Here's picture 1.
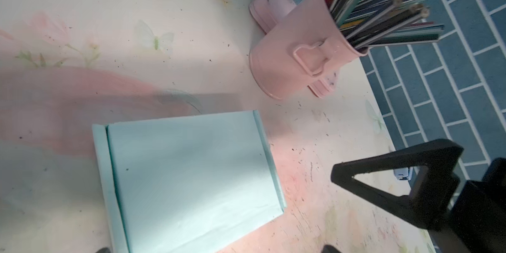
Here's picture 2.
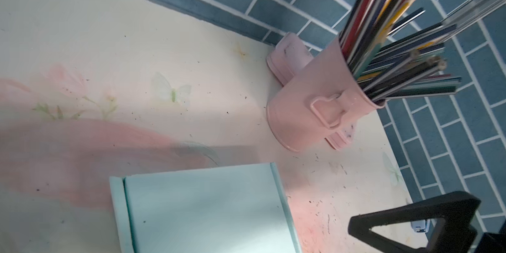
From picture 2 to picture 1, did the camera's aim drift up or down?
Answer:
down
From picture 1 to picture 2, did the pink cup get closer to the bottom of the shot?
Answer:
yes
